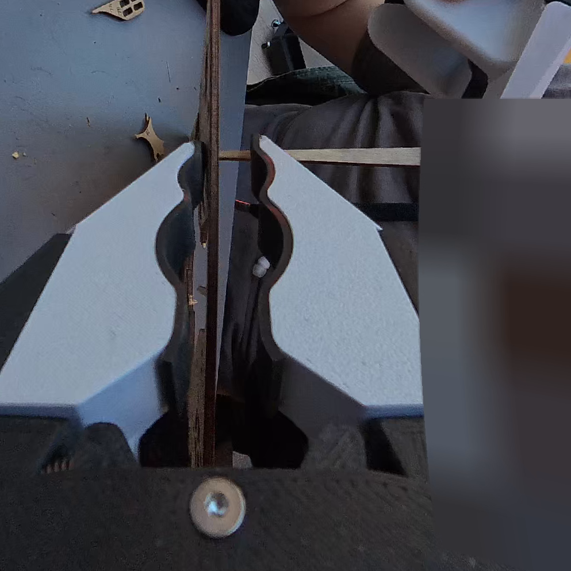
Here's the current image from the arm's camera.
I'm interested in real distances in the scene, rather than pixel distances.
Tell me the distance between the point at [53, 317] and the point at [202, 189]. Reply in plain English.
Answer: I'd say 0.067 metres.
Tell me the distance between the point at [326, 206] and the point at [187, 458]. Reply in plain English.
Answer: I'd say 0.147 metres.
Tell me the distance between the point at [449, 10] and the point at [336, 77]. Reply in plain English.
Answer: I'd say 0.393 metres.
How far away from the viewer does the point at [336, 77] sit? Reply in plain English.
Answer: 0.514 metres.
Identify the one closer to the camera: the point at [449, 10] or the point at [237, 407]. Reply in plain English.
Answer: Pretty sure it's the point at [449, 10].
